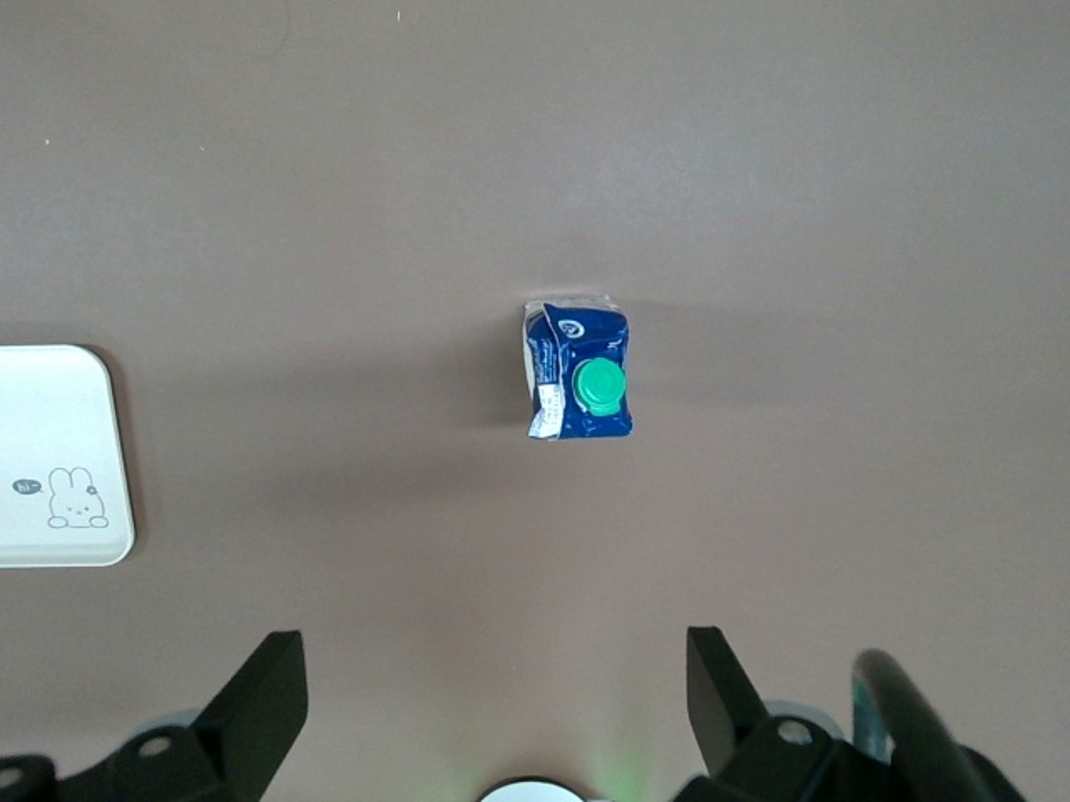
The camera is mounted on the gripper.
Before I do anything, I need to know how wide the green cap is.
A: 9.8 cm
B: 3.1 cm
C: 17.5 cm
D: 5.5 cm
B
